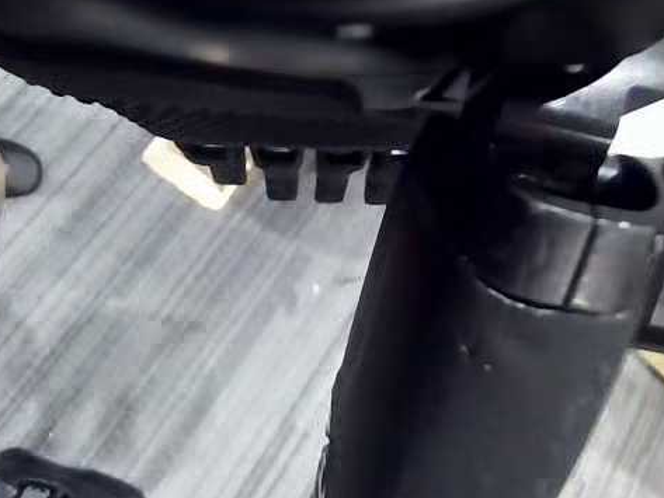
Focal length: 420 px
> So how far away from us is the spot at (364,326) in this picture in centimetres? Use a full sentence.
In this image, the depth of the spot at (364,326) is roughly 8.1 cm.
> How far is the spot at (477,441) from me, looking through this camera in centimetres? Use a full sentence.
From the viewpoint of this photo, the spot at (477,441) is 6.7 cm away.
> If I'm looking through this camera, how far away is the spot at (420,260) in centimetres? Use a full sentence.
Seen from the camera, the spot at (420,260) lies at a depth of 6.5 cm.
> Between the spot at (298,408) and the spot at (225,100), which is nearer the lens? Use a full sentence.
Of the spot at (225,100) and the spot at (298,408), the lower depth value goes to the spot at (225,100).
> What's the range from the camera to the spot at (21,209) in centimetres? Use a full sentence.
The z-distance from the camera to the spot at (21,209) is 53.7 cm.
